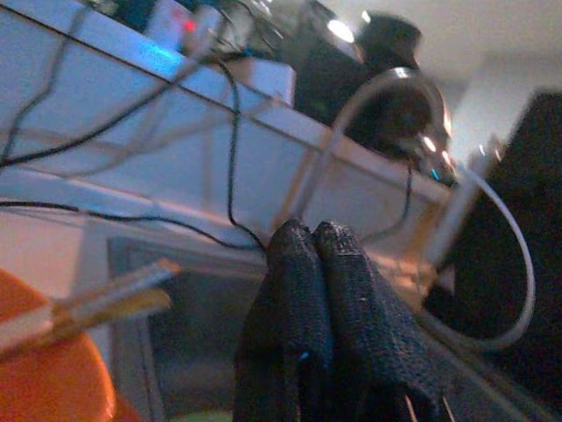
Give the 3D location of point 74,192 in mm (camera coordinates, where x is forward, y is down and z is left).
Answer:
(456, -23, 267)

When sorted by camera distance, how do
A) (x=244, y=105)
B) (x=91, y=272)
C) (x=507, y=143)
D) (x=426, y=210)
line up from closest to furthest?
(x=91, y=272)
(x=244, y=105)
(x=507, y=143)
(x=426, y=210)

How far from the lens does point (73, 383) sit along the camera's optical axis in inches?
6.84

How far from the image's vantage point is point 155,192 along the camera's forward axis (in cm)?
51.3

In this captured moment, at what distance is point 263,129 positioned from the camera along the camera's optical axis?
1.756 feet

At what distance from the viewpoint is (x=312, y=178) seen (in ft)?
1.86

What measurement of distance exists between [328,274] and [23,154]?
17.97 inches

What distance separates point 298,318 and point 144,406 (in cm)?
23.8

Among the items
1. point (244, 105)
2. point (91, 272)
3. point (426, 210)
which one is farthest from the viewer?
point (426, 210)

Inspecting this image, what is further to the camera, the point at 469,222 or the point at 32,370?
the point at 469,222

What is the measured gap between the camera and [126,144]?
461 mm

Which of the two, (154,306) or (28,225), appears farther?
(28,225)

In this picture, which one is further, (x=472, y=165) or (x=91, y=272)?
(x=472, y=165)

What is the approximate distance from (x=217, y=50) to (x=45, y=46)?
0.19 metres

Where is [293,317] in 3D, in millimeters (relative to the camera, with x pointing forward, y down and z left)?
(60, 18, -2)

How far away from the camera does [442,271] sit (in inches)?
26.40

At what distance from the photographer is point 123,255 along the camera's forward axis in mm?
417

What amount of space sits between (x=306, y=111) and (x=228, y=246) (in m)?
0.26

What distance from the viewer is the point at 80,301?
20.5 centimetres

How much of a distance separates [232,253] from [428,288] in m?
0.39

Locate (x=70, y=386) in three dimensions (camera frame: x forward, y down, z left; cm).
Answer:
(17.3, 8.5, 10.3)

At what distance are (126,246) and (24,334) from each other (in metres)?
0.26

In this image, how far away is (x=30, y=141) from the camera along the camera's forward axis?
403mm
